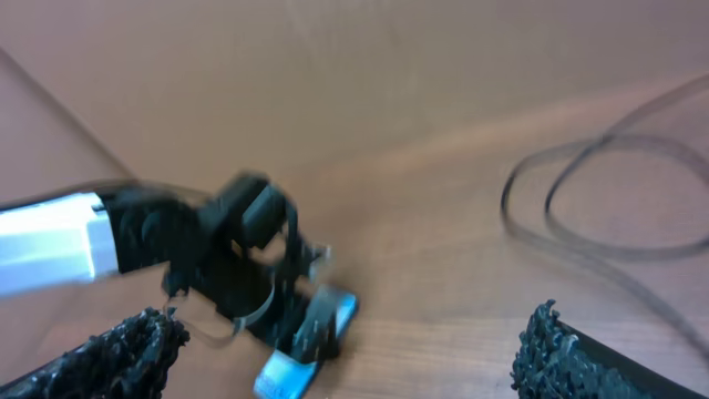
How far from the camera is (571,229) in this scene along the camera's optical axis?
40.9 cm

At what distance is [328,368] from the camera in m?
0.434

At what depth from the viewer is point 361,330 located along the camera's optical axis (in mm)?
449

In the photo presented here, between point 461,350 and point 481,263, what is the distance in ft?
0.358

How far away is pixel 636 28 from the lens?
477mm

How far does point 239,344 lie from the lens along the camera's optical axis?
0.530 metres

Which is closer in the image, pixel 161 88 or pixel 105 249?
pixel 105 249

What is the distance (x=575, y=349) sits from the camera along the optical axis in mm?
74

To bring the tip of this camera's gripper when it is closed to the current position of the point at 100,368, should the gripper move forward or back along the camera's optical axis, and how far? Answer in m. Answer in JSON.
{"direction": "back", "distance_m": 0.028}

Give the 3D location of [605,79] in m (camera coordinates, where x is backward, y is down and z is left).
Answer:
(-0.530, -0.177, -0.378)

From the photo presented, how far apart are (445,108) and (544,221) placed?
0.279m

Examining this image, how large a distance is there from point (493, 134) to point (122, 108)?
2.668ft

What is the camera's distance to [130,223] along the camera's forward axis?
272mm

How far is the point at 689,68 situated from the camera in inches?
19.37

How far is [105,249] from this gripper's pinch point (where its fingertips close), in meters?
0.251

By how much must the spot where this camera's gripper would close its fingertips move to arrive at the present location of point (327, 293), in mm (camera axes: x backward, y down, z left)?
(-422, 102, 35)

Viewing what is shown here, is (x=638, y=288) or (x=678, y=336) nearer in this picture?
(x=678, y=336)

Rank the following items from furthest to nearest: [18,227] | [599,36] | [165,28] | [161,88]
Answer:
[161,88]
[165,28]
[599,36]
[18,227]

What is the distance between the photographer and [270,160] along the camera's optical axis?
83.1 cm

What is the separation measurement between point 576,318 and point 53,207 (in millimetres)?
459

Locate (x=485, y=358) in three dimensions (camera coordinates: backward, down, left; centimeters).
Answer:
(-35.9, 16.1, -13.5)

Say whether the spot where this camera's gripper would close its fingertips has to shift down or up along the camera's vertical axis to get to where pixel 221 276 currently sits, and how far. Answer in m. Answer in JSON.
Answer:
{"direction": "down", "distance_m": 0.039}

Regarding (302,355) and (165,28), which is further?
(165,28)

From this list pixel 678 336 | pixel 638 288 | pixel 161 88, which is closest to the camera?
pixel 678 336

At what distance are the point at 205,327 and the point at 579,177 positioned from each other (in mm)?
600

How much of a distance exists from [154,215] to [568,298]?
0.392 metres

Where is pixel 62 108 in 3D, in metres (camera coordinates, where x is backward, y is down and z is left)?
(-0.890, -0.224, 0.723)
